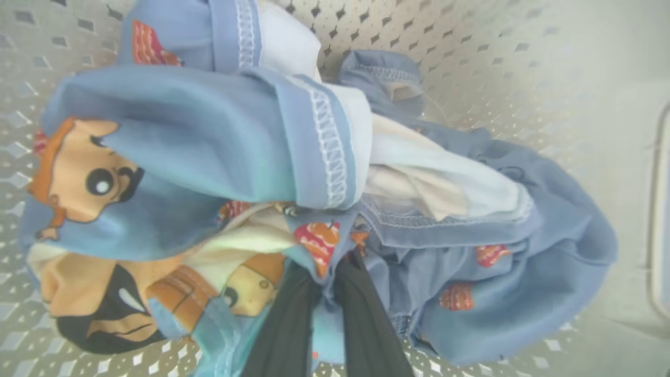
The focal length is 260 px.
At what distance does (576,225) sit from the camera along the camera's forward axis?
0.360ft

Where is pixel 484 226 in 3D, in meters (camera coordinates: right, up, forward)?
(0.066, -0.011, 0.113)

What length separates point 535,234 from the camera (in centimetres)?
10.9

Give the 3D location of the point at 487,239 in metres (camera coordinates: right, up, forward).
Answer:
(0.067, -0.016, 0.112)

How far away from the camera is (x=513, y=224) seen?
10.9cm

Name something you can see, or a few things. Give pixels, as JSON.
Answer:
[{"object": "clothes", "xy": [209, 152]}, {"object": "basket", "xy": [471, 58]}]

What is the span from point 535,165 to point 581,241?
0.041m

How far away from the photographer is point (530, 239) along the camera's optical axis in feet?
0.360

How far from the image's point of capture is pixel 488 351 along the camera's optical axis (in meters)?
0.132

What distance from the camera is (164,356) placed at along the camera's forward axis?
5.97 inches

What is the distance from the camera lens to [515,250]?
11.2 cm

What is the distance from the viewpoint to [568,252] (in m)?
0.116
